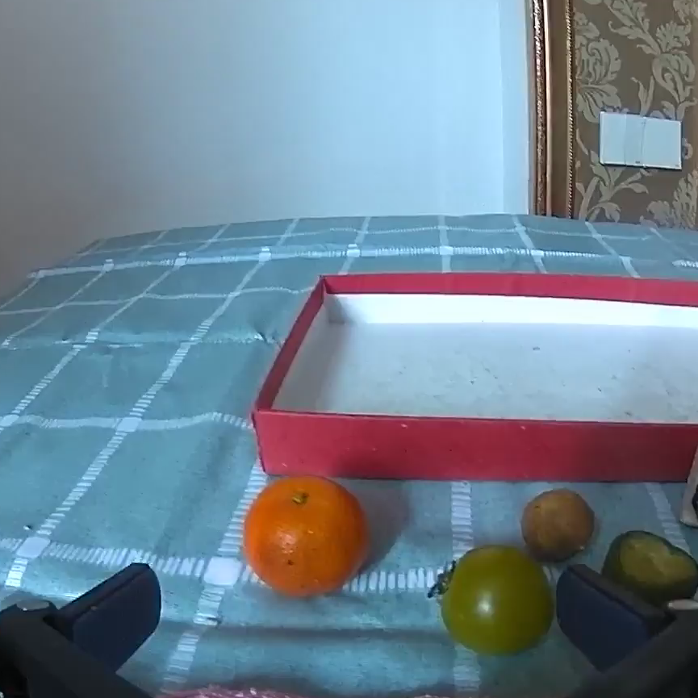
Left/right direction to push the orange @ column 305, row 525 to the green tomato @ column 498, row 605: right.
Along the image's vertical axis, the brown round fruit @ column 557, row 518 is displaced from the red box @ column 422, row 376 in this direction: down.
Left/right direction to push the brown round fruit @ column 557, row 518 to the red box @ column 422, row 376: left.
The vertical direction in the picture that takes the red box @ column 422, row 376 to the orange @ column 305, row 525 is down.
For the red box @ column 422, row 376 versus the green tomato @ column 498, row 605 in the camera frame, the vertical direction is up.
toward the red box @ column 422, row 376, the camera-relative depth direction for the green tomato @ column 498, row 605: farther
